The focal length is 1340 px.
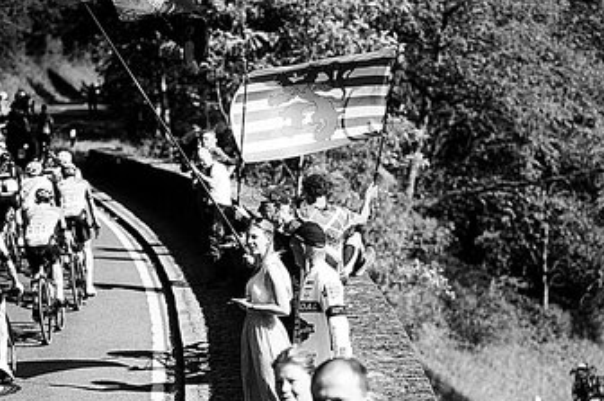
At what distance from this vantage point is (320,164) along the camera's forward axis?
24276mm

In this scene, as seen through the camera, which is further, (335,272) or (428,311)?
(428,311)

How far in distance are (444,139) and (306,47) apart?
1043 inches

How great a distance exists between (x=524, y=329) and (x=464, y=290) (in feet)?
18.6

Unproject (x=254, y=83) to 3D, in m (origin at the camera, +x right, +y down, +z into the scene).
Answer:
(-0.51, -1.24, 14.19)

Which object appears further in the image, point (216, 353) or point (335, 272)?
point (216, 353)

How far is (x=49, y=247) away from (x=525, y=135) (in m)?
28.5

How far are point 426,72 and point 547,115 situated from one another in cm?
495

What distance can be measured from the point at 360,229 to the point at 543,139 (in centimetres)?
3101

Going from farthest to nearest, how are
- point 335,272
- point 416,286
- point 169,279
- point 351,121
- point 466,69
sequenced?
point 466,69 > point 416,286 > point 169,279 > point 351,121 > point 335,272

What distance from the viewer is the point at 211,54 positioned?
23305mm

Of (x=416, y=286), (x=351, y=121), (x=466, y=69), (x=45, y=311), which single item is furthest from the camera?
(x=466, y=69)

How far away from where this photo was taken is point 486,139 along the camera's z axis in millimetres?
44684

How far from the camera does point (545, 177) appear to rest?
50.1 meters

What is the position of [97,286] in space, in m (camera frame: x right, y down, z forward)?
(-3.37, 1.42, 21.93)

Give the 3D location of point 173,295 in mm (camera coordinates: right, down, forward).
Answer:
(-1989, 1474, 20613)

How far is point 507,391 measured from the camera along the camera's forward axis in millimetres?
51479

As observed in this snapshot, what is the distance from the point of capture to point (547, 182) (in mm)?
50150

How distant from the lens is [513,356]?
5485 cm

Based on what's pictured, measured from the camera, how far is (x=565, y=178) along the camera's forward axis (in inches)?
1869

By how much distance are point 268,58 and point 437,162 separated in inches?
1127

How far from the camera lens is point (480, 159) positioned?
48.2 metres

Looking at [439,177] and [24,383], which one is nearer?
[24,383]
